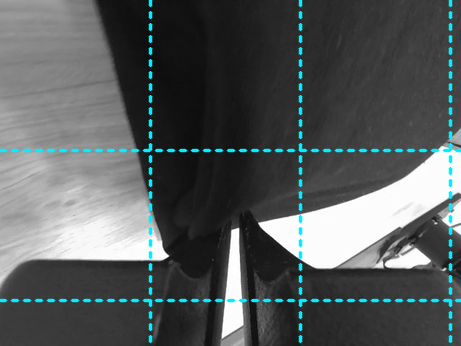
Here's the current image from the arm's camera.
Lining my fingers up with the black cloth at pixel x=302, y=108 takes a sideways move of 0.029m to the right.
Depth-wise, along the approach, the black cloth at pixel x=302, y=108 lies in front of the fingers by 0.017m.
